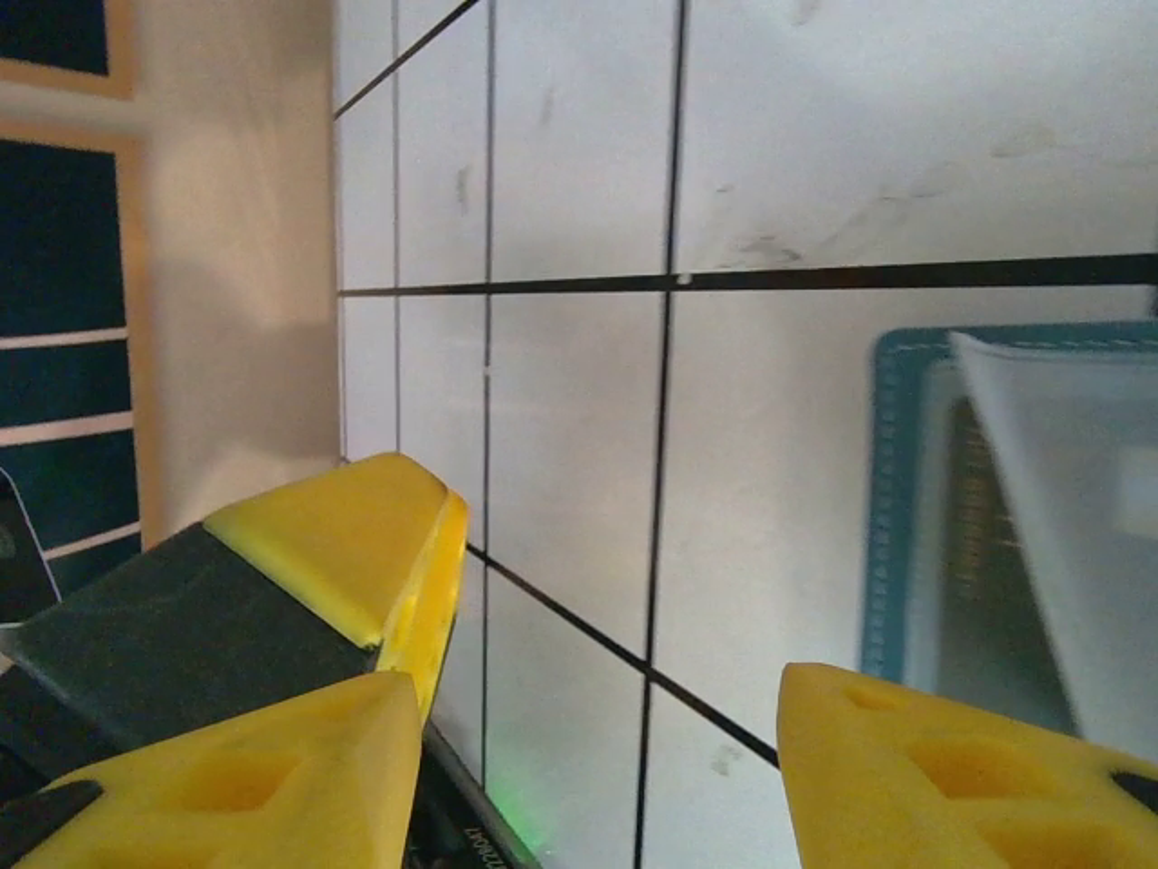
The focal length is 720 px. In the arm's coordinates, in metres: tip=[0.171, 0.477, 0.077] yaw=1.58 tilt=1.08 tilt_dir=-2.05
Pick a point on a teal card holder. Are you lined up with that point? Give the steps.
Teal card holder: at (891, 525)
Going straight down, the gripper lands at: (898, 626)
Offset right in the image ≈ -0.002 m
Offset up in the image ≈ 0.018 m
Image right, in the arm's axes = (cos(yaw), sin(yaw)) = (cos(1.58), sin(1.58)) = (-0.009, 1.000)
Image up, in the arm's axes = (-sin(yaw), cos(yaw)) = (-1.000, -0.009)
Move = offset right × image right + offset up × image up = -0.002 × (-0.009, 1.000) + 0.018 × (-1.000, -0.009) = (-0.018, -0.002) m
Goal = tip + move = (0.171, 0.477) + (-0.018, -0.002) = (0.153, 0.475) m
Distance to move = √((-0.018)² + (-0.002)²) = 0.018 m
Lined up (within 0.02 m)? 0.018 < 0.02, so yes
